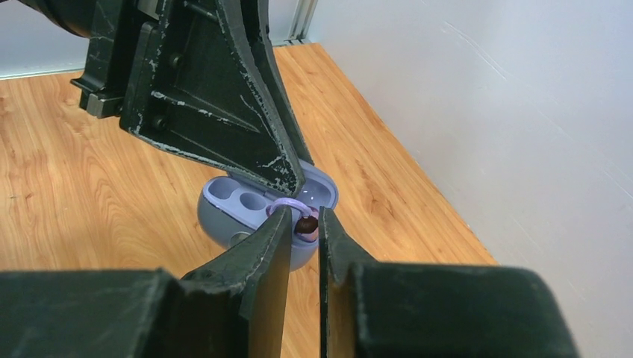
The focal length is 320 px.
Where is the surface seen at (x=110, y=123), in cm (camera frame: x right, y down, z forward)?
(-31.9, -8.5, 50.0)

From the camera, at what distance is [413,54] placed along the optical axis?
0.599 m

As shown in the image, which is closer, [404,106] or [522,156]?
[522,156]

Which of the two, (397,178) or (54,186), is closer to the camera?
(54,186)

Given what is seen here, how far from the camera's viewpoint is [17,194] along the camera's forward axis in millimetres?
404

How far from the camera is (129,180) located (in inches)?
18.08

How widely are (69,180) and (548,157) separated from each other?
0.683 meters

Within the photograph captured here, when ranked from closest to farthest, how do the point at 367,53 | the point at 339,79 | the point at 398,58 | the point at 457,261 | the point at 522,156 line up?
the point at 522,156, the point at 457,261, the point at 398,58, the point at 367,53, the point at 339,79

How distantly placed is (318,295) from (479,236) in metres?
0.348

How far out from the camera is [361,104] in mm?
720

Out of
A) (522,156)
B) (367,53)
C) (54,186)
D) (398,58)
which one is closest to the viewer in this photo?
(54,186)

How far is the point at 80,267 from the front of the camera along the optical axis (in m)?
0.381

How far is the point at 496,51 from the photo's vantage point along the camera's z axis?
484 millimetres

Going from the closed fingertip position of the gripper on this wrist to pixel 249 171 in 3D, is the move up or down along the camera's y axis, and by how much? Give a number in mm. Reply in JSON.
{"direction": "up", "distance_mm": 21}

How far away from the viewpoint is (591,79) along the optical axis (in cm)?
40.6

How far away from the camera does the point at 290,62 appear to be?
72.2 cm

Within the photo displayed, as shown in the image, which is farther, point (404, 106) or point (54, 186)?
point (404, 106)

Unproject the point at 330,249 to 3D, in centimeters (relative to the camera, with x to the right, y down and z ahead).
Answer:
(0.5, 2.1, 9.1)

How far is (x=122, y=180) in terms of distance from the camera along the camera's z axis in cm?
45.5

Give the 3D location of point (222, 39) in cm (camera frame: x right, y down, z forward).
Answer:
(-3.8, -5.7, 13.3)

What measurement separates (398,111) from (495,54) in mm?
213

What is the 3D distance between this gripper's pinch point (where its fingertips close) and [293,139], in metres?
0.044

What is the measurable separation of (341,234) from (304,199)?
5.9cm

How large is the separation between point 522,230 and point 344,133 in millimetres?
360

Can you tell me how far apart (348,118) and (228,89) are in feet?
1.824

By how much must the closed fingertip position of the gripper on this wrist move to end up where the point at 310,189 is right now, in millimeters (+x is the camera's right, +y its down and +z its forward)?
(5, -12, 14)

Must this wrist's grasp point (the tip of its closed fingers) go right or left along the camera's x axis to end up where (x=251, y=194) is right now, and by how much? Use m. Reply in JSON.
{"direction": "left", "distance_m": 0.025}
